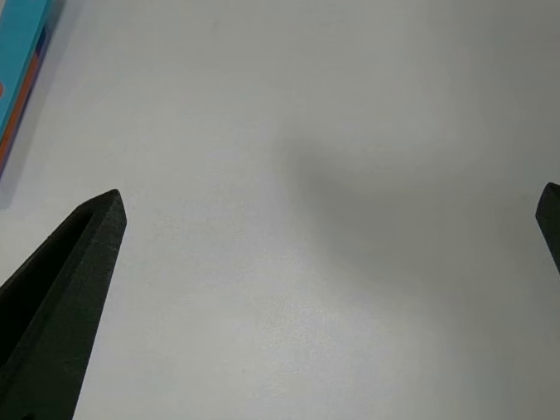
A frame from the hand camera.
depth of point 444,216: 0.221m
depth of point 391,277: 0.225m
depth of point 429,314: 0.221m
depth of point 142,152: 0.248m
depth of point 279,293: 0.234m
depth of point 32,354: 0.078m
